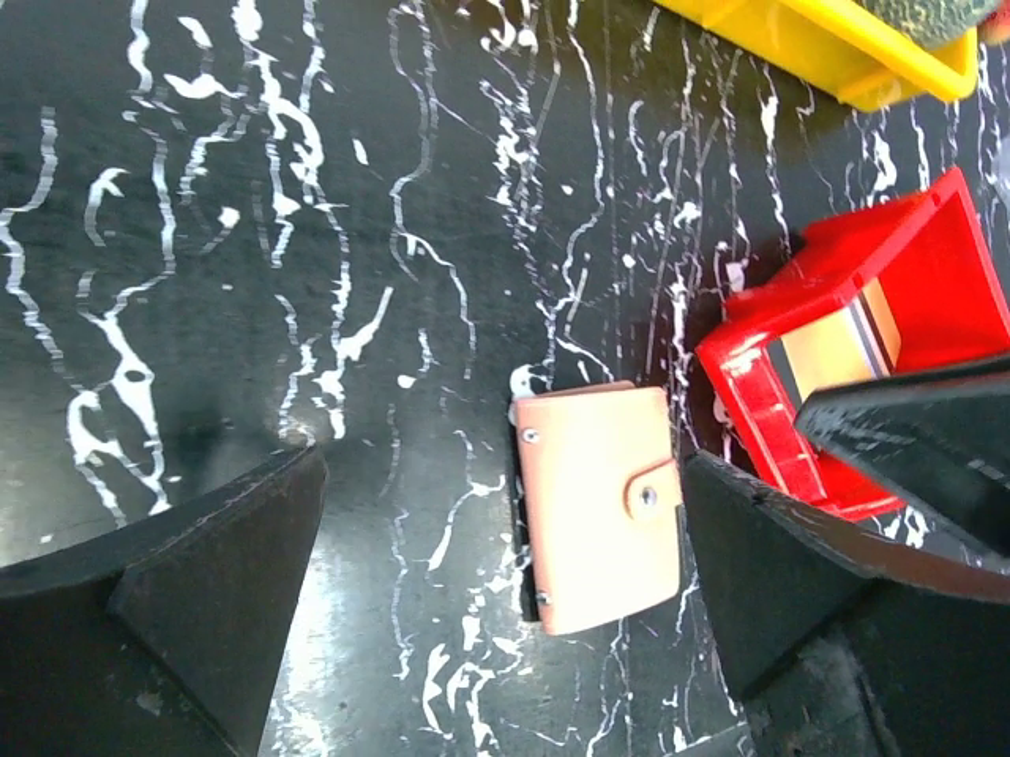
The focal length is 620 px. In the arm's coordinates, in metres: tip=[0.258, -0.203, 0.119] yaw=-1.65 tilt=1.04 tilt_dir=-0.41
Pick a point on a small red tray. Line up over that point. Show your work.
Small red tray: pixel (938, 227)
Where the gripper would land: (364, 451)
Error right in the picture ≈ 0.302 m
Error up in the picture ≈ 0.128 m
Picture right, in the arm's axes = (cos(yaw), sin(yaw)) = (cos(-1.65), sin(-1.65)) = (-0.079, -0.997)
Picture up, in the arm's axes = (-sin(yaw), cos(yaw)) = (0.997, -0.079)
Move = error right · picture right + error up · picture up = 0.302 · (-0.079, -0.997) + 0.128 · (0.997, -0.079) = (0.104, -0.311) m
Target = tip + move = (0.258, -0.203) + (0.104, -0.311) = (0.362, -0.514) m
Distance to move = √(0.104² + (-0.311)²) = 0.328 m
Lined up already (within 0.02 m)? 0.328 ≥ 0.02, so no
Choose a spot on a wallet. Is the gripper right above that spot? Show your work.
Wallet: pixel (602, 480)
Where the gripper would land: (364, 451)
Error right in the picture ≈ 0.103 m
Error up in the picture ≈ -0.012 m
Picture right, in the arm's axes = (cos(yaw), sin(yaw)) = (cos(-1.65), sin(-1.65)) = (-0.079, -0.997)
Picture up, in the arm's axes = (-sin(yaw), cos(yaw)) = (0.997, -0.079)
Move = error right · picture right + error up · picture up = 0.103 · (-0.079, -0.997) + (-0.012) · (0.997, -0.079) = (-0.020, -0.102) m
Target = tip + move = (0.258, -0.203) + (-0.020, -0.102) = (0.238, -0.305) m
Distance to move = √((-0.020)² + (-0.102)²) = 0.104 m
Lined up (within 0.02 m)? 0.104 ≥ 0.02, so no
